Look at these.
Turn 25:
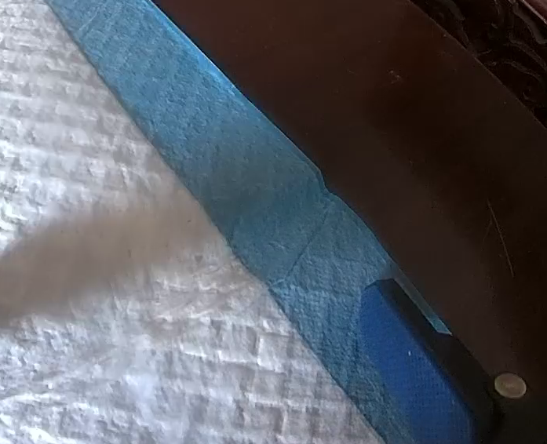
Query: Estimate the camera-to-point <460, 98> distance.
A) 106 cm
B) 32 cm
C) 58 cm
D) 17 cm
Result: D
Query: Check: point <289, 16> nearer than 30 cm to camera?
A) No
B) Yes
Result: B
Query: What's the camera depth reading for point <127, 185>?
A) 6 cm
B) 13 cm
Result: B
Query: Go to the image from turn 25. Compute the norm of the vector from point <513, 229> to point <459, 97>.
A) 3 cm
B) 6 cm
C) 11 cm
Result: B
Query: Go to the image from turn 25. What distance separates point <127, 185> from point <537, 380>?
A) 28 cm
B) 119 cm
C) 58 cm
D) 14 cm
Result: D
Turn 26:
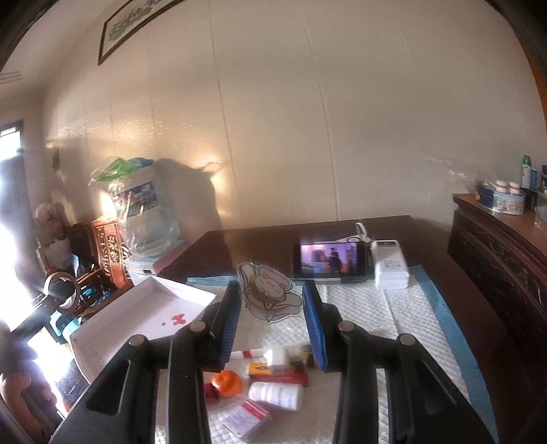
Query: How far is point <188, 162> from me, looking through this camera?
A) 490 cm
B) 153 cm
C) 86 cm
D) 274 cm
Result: C
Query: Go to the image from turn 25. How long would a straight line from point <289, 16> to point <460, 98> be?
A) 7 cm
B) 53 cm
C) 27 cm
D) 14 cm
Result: A
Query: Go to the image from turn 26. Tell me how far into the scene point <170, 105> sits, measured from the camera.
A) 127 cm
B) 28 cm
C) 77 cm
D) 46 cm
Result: C
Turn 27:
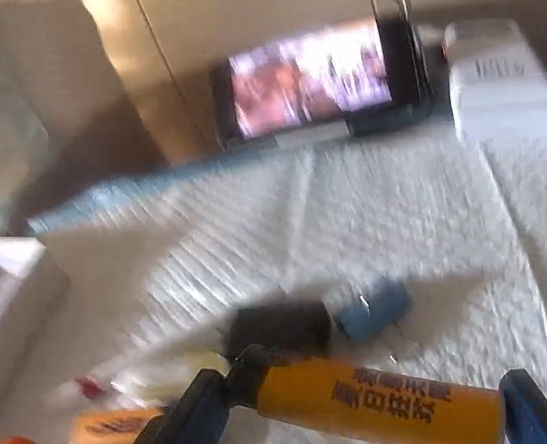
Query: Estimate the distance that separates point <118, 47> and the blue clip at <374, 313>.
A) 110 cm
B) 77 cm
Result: B
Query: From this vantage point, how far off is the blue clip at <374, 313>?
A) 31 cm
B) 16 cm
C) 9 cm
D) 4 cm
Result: B
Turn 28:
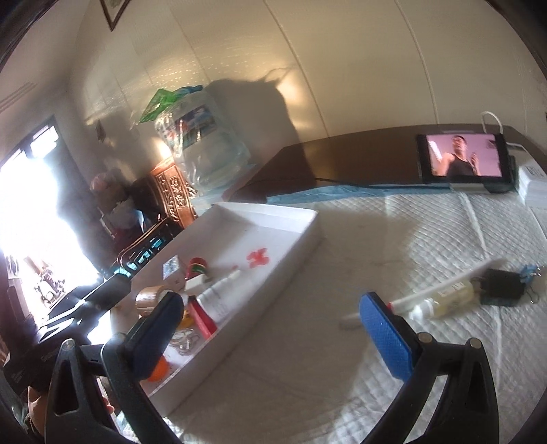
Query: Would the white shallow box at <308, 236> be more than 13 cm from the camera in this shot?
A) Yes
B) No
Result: A
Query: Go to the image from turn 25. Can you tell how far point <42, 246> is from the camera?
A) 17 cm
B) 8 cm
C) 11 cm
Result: C
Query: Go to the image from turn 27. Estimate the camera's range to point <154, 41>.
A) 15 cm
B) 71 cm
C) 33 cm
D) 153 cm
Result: B
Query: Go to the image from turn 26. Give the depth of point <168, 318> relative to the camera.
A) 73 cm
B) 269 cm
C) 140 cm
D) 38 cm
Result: D
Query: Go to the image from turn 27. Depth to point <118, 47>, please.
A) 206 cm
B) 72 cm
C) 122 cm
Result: B
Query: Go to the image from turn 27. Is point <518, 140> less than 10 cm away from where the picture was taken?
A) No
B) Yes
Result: A
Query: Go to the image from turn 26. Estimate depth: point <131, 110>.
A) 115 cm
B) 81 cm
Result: B
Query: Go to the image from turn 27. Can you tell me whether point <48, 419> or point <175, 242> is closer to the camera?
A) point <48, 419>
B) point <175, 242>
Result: A
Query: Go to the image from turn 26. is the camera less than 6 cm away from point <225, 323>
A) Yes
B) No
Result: B
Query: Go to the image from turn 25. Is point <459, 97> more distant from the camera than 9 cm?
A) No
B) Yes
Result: B
